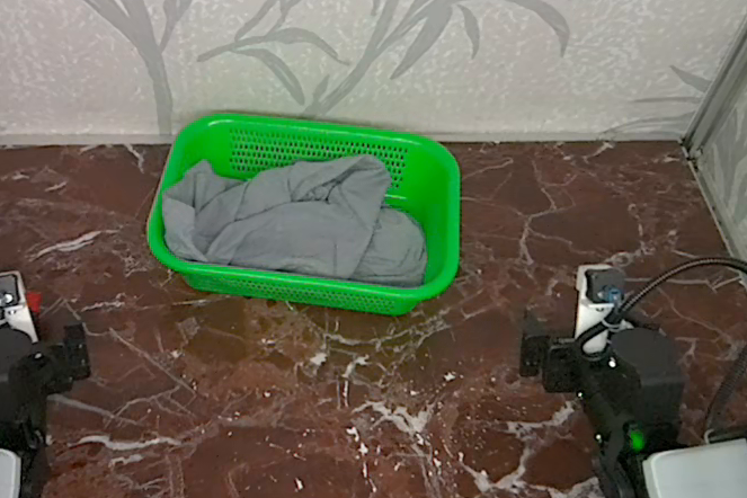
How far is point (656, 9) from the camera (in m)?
1.131
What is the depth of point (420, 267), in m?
1.068
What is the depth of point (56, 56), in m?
1.176
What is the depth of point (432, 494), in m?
0.908
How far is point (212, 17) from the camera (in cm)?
113.2
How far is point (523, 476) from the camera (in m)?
0.922
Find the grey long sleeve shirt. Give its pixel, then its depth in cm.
(327, 218), 109.2 cm
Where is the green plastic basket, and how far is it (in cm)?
(317, 215), 109.3 cm
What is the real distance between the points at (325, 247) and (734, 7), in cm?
64.4
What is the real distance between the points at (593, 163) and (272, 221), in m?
0.501
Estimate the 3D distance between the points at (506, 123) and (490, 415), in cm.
50.9
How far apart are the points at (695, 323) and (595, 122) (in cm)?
36.5
